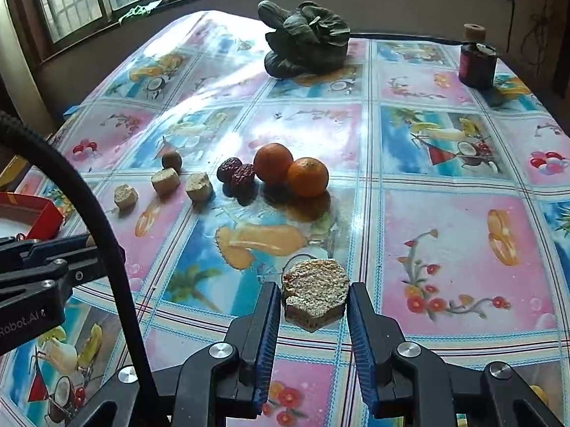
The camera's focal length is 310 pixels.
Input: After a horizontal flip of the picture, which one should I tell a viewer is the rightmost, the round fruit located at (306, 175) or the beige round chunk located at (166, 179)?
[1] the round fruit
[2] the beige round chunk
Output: [2] the beige round chunk
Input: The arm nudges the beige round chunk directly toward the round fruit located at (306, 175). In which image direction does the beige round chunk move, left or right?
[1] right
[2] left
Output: [1] right
